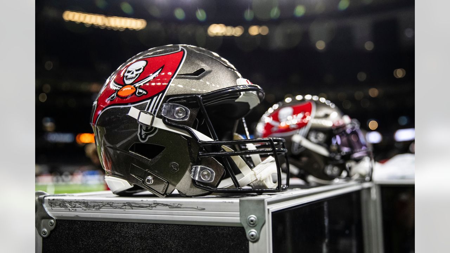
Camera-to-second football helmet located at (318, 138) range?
1.655 m.
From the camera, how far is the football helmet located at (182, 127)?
1.103 m.
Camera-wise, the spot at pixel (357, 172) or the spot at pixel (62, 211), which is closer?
The spot at pixel (62, 211).
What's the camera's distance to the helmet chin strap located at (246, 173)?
1.134 m.
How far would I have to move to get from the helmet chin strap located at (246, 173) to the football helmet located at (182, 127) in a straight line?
0.142 m.
